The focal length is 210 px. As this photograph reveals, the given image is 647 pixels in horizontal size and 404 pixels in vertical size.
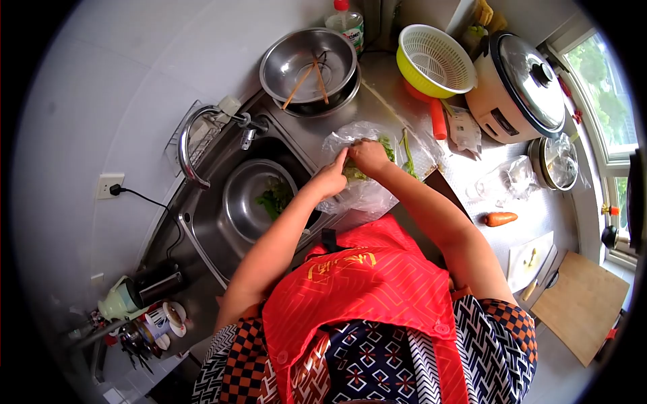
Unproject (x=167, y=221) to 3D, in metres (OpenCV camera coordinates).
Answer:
(-0.685, 0.086, 0.685)

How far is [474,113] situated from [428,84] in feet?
0.711

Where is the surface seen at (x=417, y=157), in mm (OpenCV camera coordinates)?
(245, -121, 526)

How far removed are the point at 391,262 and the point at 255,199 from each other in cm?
67.1

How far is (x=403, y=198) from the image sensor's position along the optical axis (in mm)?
401

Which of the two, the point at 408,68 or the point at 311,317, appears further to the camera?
the point at 408,68

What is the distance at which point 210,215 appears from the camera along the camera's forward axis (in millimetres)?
806

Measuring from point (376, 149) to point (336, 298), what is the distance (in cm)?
34.2

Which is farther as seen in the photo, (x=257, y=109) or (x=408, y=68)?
(x=257, y=109)

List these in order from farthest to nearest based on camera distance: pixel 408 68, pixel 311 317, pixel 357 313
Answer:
pixel 408 68
pixel 311 317
pixel 357 313

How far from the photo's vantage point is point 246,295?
0.912 ft

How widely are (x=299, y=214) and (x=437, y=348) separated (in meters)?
0.296

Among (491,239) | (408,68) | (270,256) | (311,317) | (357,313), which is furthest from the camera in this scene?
(491,239)

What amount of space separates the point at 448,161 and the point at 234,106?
22.54 inches

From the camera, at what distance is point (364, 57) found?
54.3 cm

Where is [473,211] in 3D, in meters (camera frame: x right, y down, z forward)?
(0.441, 0.030, 0.521)

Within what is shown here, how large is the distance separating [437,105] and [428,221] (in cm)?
30.6

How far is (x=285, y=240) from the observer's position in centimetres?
34.2

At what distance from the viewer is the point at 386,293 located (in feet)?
0.567

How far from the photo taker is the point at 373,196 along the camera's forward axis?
1.635ft

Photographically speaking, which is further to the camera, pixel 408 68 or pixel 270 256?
pixel 408 68

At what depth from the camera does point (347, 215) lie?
56.4 centimetres

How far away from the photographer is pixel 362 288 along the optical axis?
202 mm
